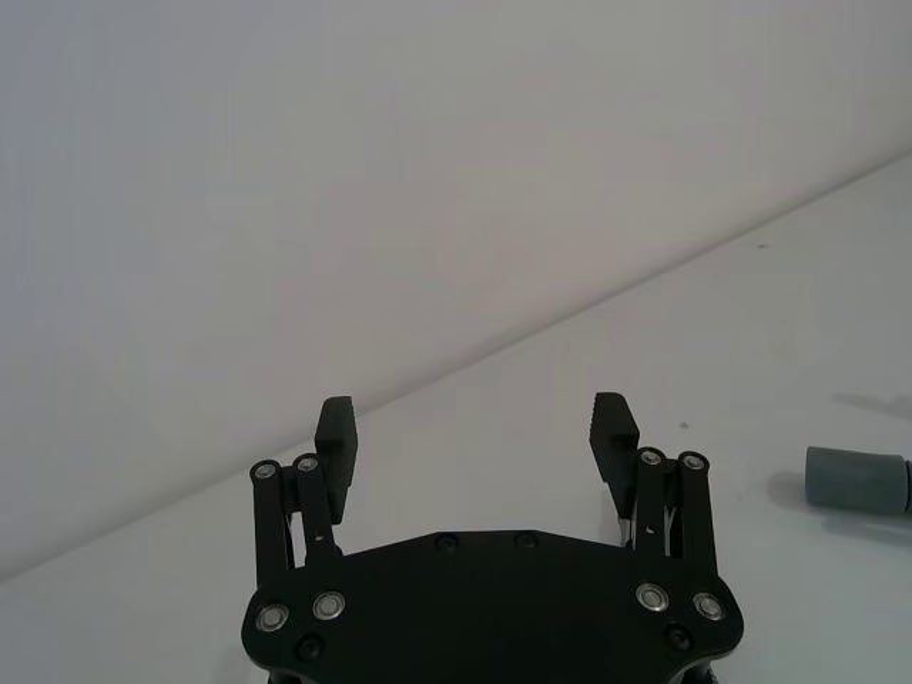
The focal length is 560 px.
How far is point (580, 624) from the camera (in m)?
0.089
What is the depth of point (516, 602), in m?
0.093
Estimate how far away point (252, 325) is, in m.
0.388
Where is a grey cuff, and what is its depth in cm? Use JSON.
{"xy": [855, 480], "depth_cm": 24.8}
